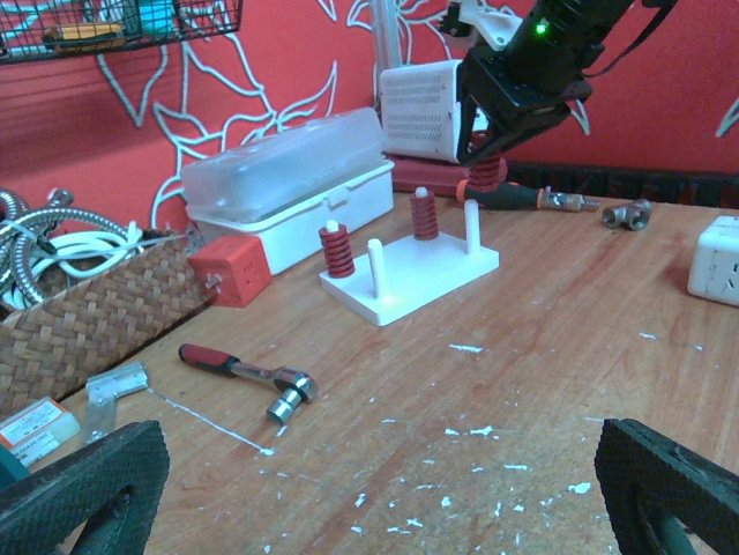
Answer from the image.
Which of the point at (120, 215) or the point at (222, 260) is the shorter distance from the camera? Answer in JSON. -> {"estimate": "point at (222, 260)"}
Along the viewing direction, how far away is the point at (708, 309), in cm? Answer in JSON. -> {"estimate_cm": 36.6}
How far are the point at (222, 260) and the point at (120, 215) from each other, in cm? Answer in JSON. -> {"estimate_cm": 21.4}
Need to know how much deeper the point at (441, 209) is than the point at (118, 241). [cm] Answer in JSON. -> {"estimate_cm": 20.9}
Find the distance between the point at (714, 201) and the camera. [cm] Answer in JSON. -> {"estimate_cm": 58.8}
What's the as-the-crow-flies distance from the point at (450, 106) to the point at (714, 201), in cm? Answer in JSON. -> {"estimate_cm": 37.5}
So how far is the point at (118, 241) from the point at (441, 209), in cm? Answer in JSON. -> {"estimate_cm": 41.7}
